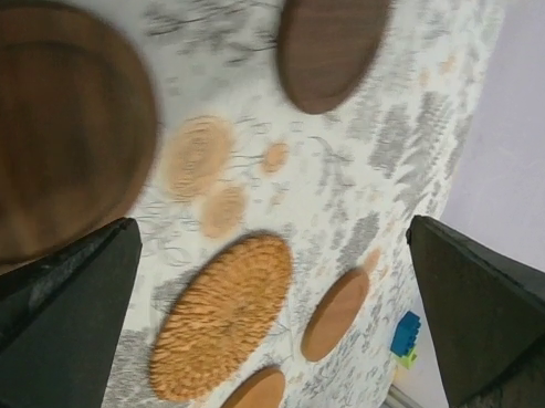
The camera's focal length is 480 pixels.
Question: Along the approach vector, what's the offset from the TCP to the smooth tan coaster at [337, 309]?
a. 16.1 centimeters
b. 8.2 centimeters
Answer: b.

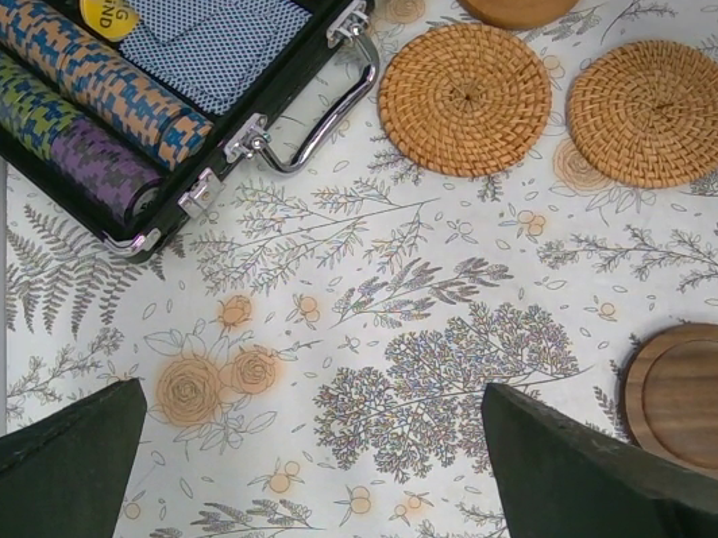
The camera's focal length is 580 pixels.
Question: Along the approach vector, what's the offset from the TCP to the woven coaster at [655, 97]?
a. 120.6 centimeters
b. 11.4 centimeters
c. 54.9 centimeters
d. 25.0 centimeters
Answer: d.

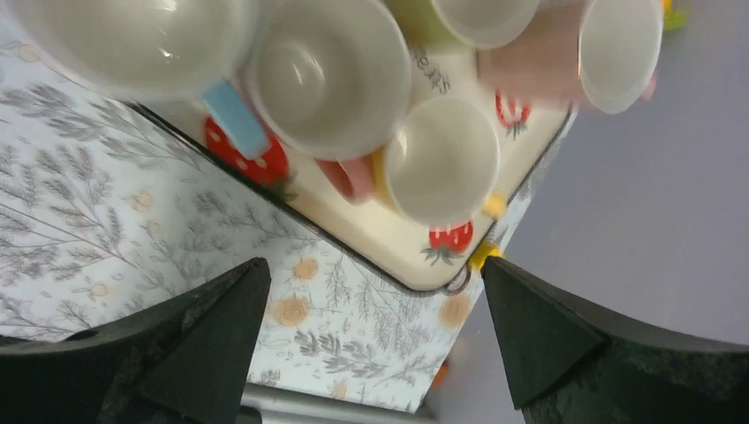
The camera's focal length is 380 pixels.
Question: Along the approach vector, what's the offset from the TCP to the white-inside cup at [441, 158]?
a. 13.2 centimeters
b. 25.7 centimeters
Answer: a.

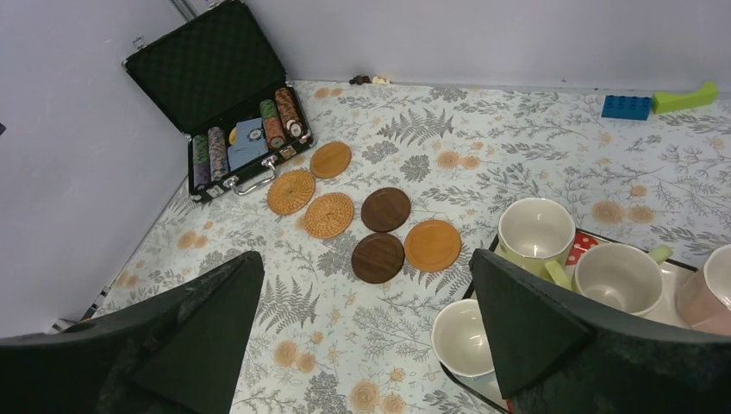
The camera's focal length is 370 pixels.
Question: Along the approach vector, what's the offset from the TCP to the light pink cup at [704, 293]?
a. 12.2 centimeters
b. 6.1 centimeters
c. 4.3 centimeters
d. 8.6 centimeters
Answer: d.

